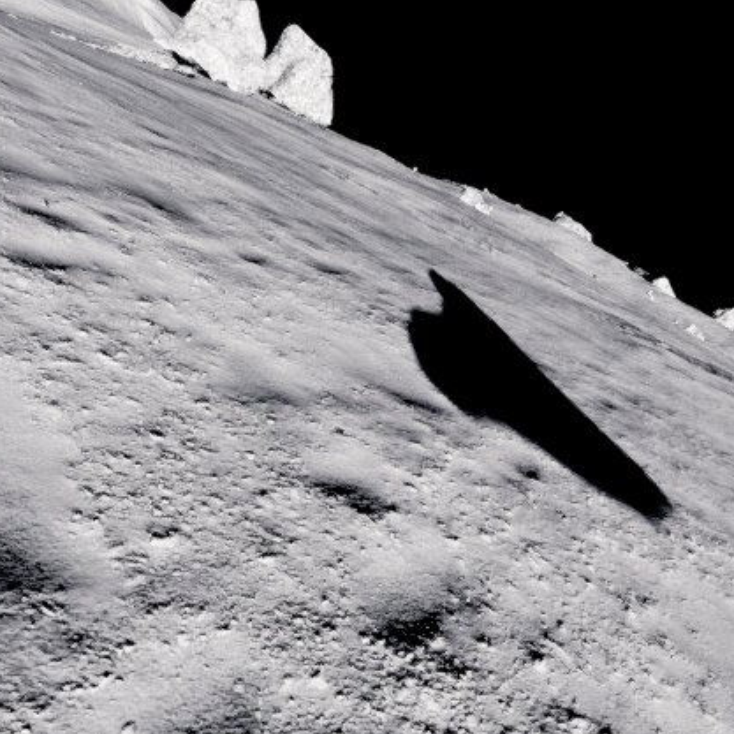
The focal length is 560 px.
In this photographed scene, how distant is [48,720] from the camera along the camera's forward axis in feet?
6.11

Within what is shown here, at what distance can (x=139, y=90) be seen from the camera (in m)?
13.6

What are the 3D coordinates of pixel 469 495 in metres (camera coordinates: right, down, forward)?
(0.83, 1.08, 4.67)

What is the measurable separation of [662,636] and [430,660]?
7.45 feet

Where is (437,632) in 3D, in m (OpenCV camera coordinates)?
(0.40, 1.55, 3.17)

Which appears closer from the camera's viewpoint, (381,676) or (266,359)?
(381,676)

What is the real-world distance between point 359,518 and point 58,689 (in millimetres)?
2113

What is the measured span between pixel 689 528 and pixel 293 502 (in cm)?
479

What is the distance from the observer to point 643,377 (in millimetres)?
12115

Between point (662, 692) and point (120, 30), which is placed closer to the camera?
point (662, 692)

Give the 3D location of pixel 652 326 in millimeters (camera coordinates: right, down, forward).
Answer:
(8716, -1131, 18531)

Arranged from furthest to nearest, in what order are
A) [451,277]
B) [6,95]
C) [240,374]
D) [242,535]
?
[451,277] > [6,95] > [240,374] > [242,535]

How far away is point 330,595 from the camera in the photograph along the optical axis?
9.92ft

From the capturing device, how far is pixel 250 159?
12.9 metres

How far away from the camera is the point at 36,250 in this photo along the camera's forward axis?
15.7 ft

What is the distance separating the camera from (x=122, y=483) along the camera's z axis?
9.86ft

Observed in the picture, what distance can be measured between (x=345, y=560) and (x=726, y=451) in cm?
904

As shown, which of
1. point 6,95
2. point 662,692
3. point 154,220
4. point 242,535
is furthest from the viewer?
point 6,95

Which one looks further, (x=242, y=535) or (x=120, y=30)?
(x=120, y=30)

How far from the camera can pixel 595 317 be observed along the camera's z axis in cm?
1586

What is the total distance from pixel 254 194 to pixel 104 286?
5.78 m

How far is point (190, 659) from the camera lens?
91.5 inches

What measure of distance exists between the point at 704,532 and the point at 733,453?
4.51 metres
